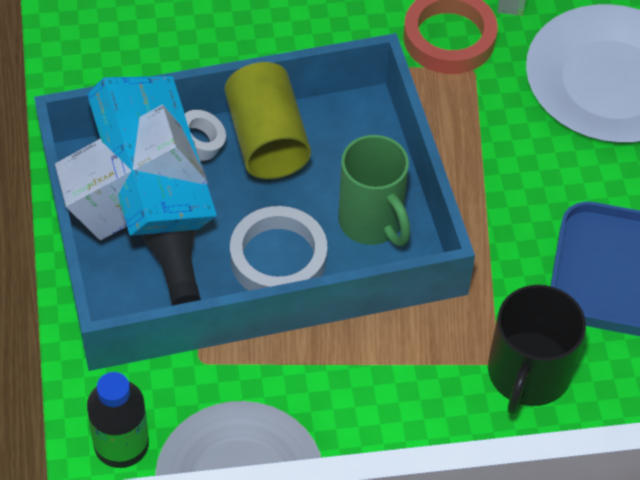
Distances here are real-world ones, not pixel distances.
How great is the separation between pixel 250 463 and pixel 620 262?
455 mm

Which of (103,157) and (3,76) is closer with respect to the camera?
(103,157)

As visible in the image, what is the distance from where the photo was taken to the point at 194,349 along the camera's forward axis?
1.801 meters

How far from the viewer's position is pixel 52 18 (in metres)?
2.042

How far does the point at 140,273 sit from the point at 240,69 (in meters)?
0.242

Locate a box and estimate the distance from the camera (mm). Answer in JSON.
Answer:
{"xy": [141, 189], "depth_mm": 1759}

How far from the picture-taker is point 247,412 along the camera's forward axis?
174.6cm

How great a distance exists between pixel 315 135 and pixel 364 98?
7.6cm

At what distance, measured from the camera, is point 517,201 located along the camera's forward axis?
191.5 centimetres

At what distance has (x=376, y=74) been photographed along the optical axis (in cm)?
197.9

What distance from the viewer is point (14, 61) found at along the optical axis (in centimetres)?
320.2

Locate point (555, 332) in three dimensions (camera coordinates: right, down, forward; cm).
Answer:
(23.9, 9.4, 180.0)

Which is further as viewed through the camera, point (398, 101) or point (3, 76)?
point (3, 76)

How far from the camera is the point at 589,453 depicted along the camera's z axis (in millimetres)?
1254

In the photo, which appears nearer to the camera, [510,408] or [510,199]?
[510,408]

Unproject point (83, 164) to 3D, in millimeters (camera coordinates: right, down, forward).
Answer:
(-240, -77, 1794)

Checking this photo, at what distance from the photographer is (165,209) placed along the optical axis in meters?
1.766

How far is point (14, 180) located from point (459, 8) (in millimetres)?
1229
